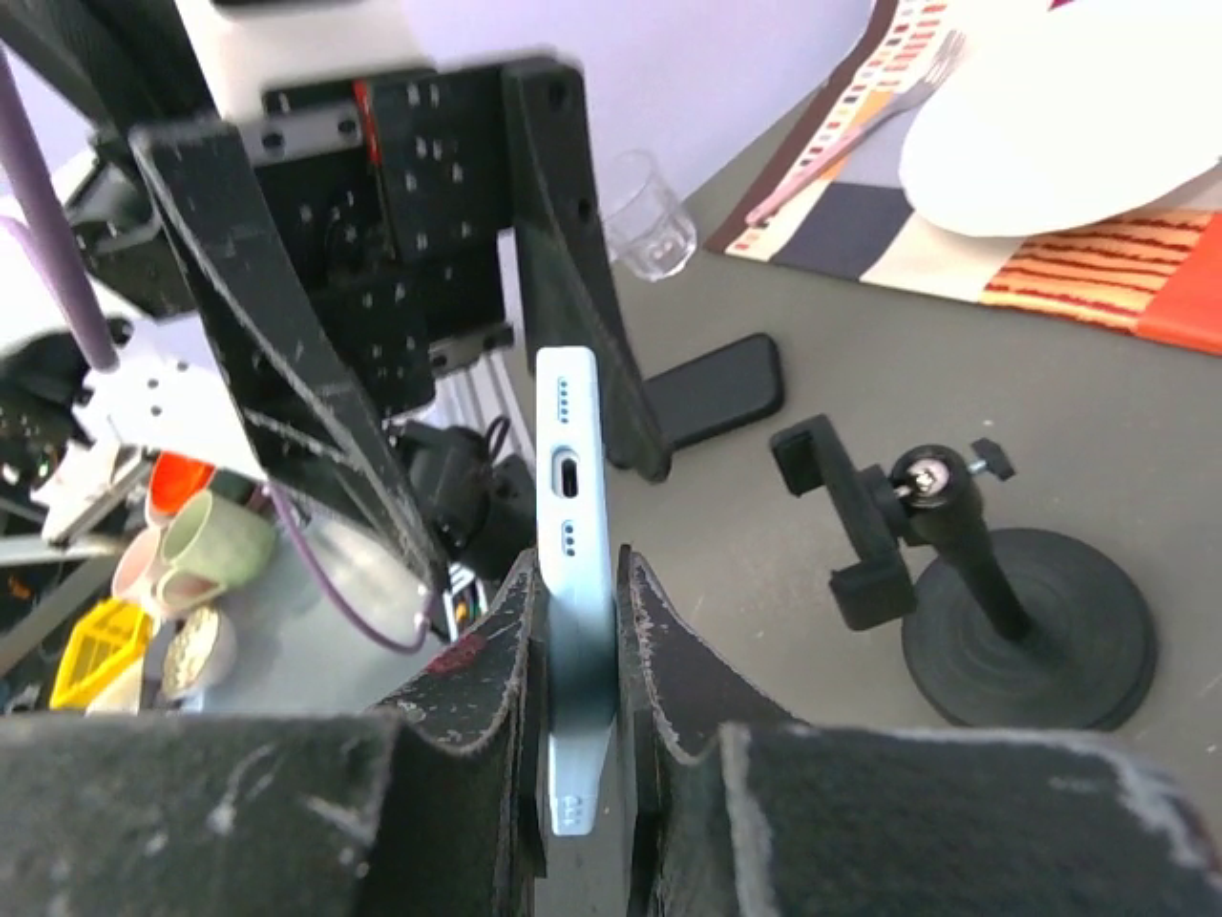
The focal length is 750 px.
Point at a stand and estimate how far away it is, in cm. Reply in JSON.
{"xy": [1028, 631], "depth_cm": 35.9}
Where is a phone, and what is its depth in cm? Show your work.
Position in the image: (569, 505)
Endpoints: (549, 592), (614, 589)
Span in the image = √((614 − 549)² + (592 − 589)²) = 65 px
True span ≈ 1.0 cm
Distance from the camera = focal length × true span ÷ span in the image = 750 × 1.0 ÷ 65 = 11.5 cm
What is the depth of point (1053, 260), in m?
0.458
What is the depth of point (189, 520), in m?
0.853
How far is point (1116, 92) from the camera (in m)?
0.477
